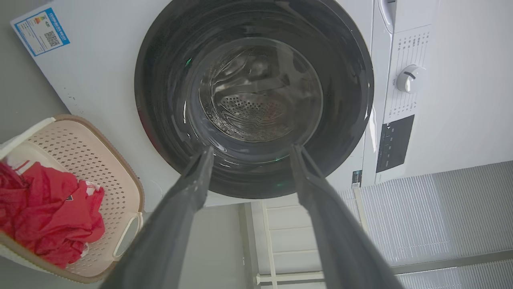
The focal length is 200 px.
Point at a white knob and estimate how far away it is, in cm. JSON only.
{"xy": [410, 78], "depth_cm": 40.0}
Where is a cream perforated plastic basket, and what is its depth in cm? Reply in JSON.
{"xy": [63, 143], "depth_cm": 42.0}
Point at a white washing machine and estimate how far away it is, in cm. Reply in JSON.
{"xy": [81, 35], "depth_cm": 38.9}
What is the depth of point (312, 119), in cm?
47.0
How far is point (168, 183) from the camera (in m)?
0.588
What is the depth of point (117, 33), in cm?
38.5
